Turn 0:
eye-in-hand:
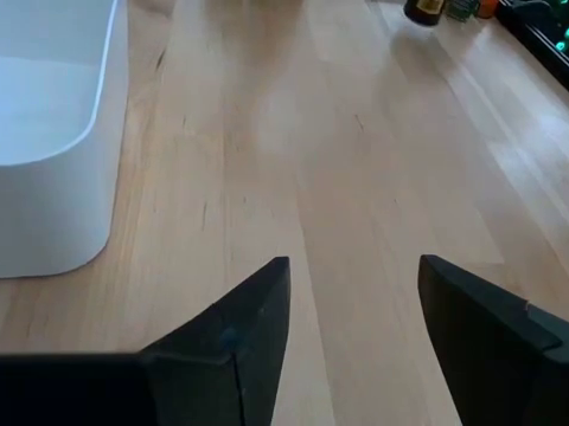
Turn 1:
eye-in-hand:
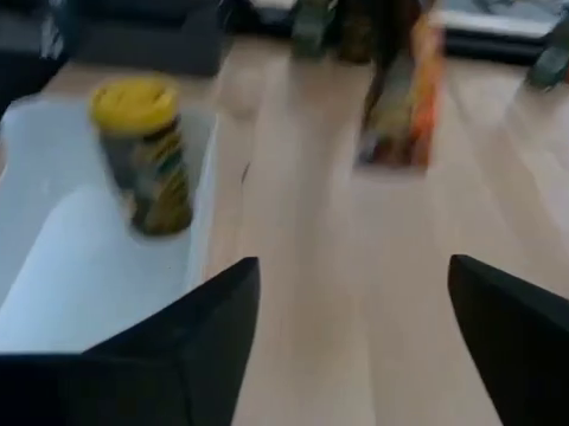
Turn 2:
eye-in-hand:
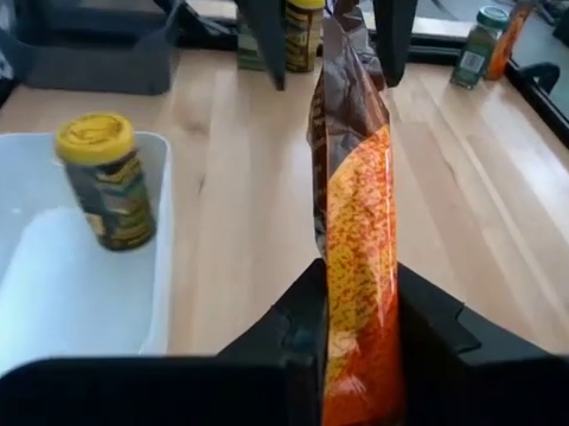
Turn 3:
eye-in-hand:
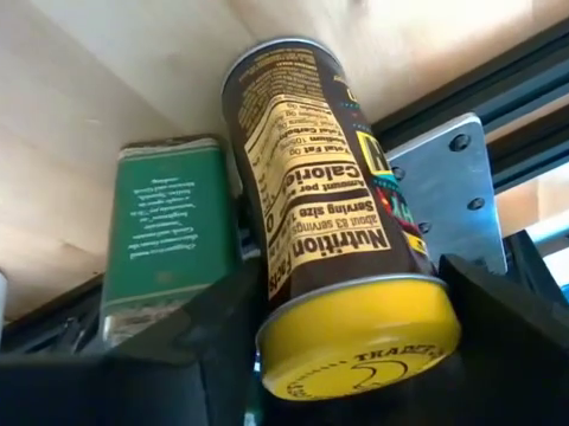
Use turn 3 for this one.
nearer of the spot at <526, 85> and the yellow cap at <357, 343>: The yellow cap at <357, 343>.
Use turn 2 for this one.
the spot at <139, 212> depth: 31.6cm.
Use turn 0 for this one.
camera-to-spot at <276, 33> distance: 39.8cm.
